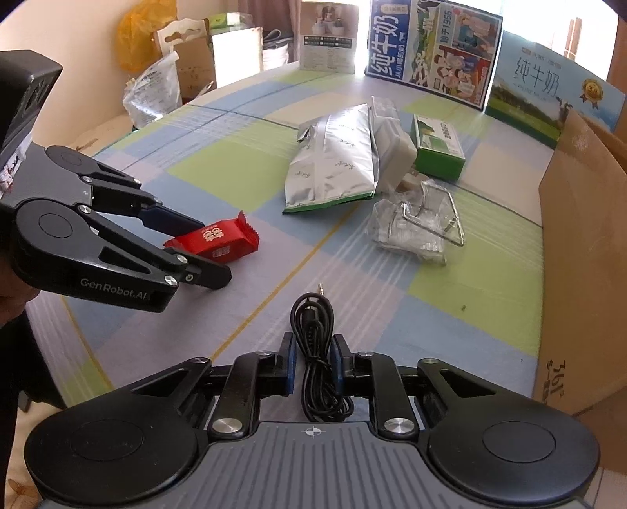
The spot at pixel 123,120 further away than the spot at pixel 349,172? (yes/no) Answer: yes
How far is the spot at pixel 526,216 from me, looking through this camera? Report lengths in centimeters. No need to be exact. Just the number. Answer: 24
What's the as-the-crow-flies distance from the spot at pixel 349,172 to the spot at pixel 443,217? Report lengths in centimeters. No need to be exact. Just the number. Answer: 8
Kindly provide the distance between the spot at pixel 123,120 and the spot at pixel 327,237. Report lengths in centimeters. No need to be exact. Just the number. Answer: 145
How far does the spot at pixel 461,417 lie from the point of view of this shot? Report lengths in centimeters. No need to be exact. Just the number. Answer: 5
What's the spatial distance between the spot at pixel 461,417 and the spot at pixel 401,251? Report lengths in centimeters. No need to be exact. Just the number. Answer: 17
What's the z-distance of the spot at pixel 327,237 from the camera? Report lengths in centimeters. No need to be exact. Just the number. Answer: 22
Camera-to-spot at pixel 443,217 range? Report lengths in centimeters. No need to be exact. Just the number. Answer: 19
